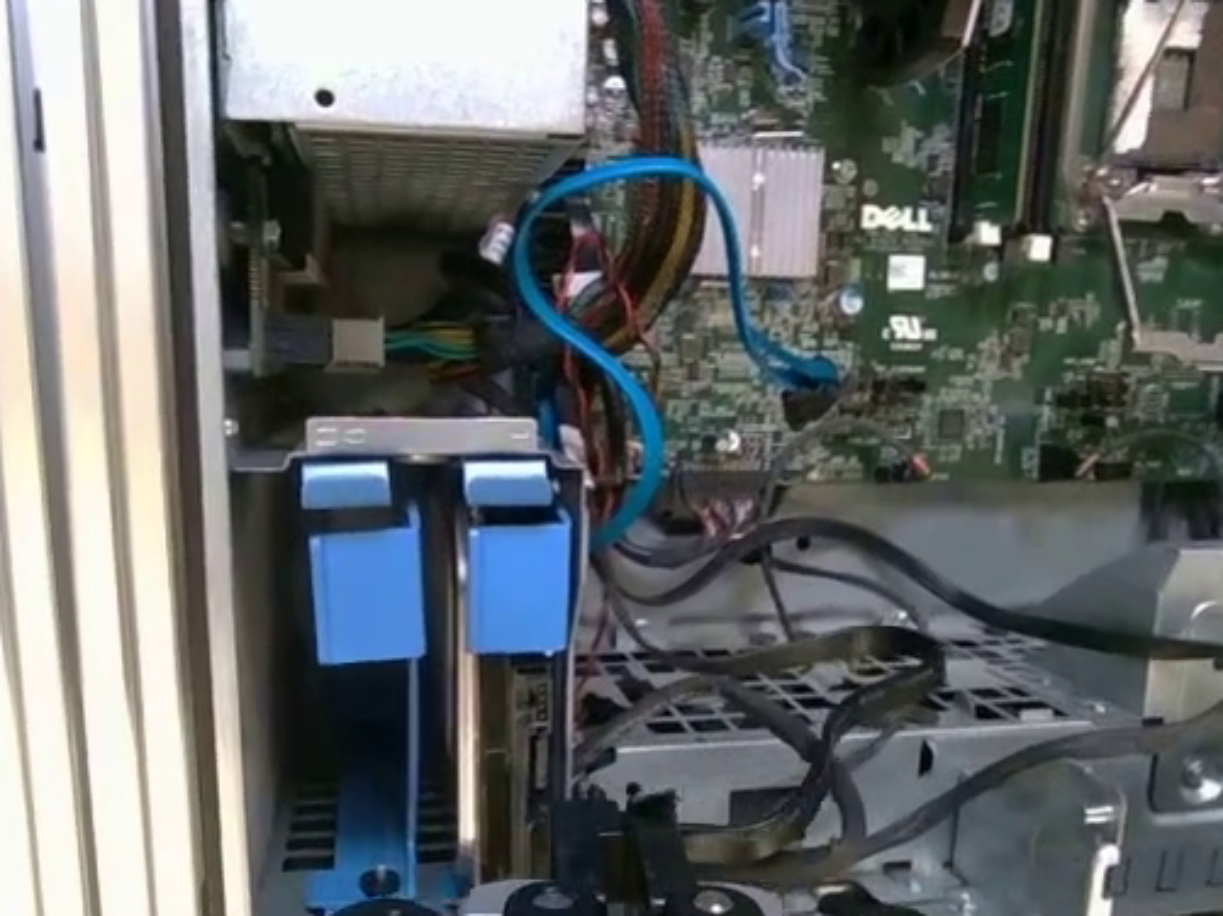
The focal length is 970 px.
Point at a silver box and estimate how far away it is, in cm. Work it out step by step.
Location: (422, 66)
Edge pixels: (225, 86), (585, 86)
Size in pixels = 585 - 225 = 360 px
True size ≈ 6.1 cm
Distance = focal length · true size / size in pixels = 970 · 6.1 / 360 = 16.4 cm
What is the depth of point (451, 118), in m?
0.165
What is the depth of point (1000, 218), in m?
0.313
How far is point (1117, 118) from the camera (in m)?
0.336
